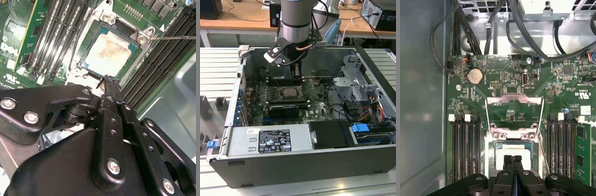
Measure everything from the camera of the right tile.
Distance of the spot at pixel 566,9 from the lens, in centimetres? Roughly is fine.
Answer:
About 13 cm.
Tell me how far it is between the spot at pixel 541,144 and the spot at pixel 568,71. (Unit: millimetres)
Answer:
~102 mm
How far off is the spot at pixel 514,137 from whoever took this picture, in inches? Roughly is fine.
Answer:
Its depth is about 8 in.
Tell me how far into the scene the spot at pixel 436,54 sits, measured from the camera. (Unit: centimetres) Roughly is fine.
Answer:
Close to 19 cm.
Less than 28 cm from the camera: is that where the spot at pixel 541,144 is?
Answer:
Yes
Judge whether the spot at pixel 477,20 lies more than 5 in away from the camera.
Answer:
Yes
